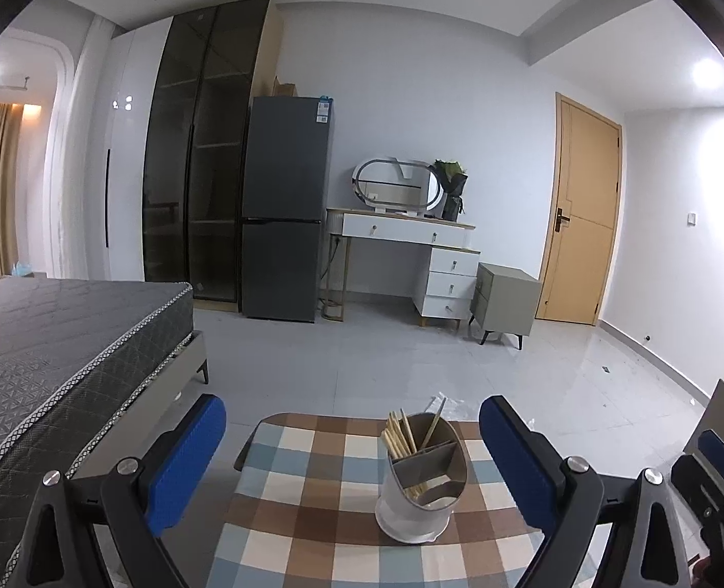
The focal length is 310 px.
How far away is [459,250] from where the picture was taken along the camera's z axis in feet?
6.370

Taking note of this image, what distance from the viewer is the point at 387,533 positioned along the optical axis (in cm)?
35.1

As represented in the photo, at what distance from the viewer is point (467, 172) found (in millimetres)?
2210

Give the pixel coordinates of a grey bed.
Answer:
[46,343]

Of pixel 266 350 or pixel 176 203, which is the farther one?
pixel 176 203

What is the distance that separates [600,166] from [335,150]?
2.484 meters

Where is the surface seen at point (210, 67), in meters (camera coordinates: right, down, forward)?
(-0.981, -1.541, 1.515)

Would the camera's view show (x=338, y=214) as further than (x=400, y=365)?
Yes

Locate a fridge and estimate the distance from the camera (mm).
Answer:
[283, 211], 1739 mm

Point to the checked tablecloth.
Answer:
(311, 537)

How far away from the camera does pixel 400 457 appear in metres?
0.360

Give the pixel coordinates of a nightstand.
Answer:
(505, 297)

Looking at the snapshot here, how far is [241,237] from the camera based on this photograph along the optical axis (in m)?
1.782

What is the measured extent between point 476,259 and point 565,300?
1368 mm

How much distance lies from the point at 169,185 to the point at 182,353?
1.386m

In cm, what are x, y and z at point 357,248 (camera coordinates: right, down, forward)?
(-3.6, -34.6, 239.9)

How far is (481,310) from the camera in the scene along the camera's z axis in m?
1.939

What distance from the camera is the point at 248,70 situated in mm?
1552

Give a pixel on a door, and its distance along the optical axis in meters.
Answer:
(582,211), 2.319 meters

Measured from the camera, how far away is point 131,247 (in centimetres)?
184.2

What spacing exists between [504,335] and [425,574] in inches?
82.30

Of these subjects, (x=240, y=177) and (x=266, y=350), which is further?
(x=240, y=177)

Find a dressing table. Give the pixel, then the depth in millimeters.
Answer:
(403, 230), 1876 millimeters
